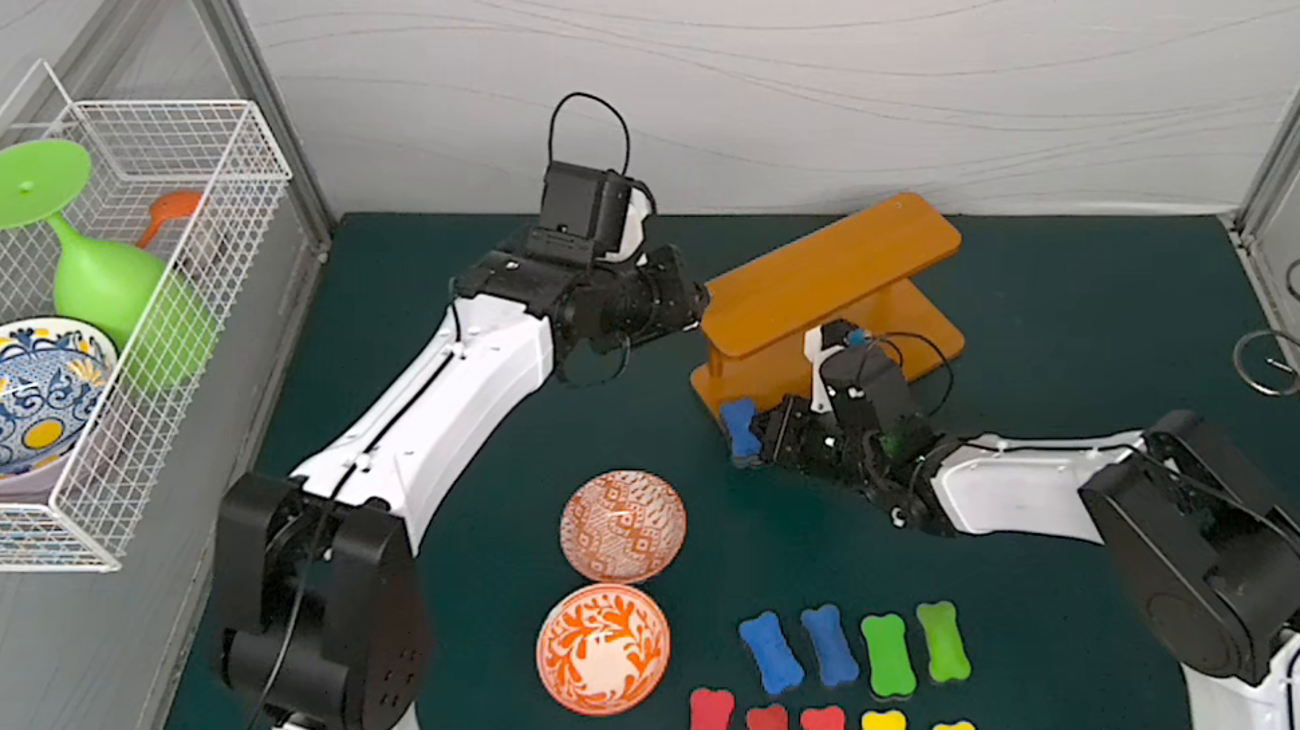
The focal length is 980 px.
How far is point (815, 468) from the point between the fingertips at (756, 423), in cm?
12.2
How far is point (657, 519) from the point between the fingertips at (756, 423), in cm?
13.5
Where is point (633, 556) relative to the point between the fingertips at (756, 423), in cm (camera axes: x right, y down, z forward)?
-11.9, 12.3, -4.2
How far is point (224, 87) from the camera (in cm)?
106.0
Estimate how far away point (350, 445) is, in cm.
51.8
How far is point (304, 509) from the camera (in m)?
0.506
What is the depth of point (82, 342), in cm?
63.7
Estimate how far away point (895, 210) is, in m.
1.055
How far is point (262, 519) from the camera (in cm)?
47.8
